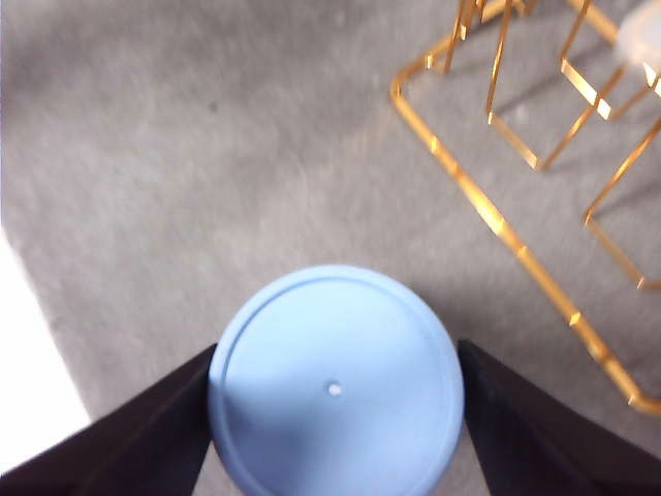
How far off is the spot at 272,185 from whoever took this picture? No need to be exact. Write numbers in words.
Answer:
twenty-eight centimetres
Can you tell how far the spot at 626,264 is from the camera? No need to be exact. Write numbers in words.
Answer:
twenty-five centimetres
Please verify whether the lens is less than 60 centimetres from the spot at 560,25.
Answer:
yes
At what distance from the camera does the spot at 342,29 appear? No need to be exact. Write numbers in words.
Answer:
thirty centimetres
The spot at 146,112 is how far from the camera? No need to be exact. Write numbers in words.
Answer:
thirty centimetres
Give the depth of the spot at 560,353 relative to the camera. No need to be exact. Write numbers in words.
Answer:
twenty-four centimetres
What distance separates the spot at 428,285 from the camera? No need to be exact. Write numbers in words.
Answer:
twenty-five centimetres
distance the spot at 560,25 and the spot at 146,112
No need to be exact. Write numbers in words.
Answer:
twenty-six centimetres
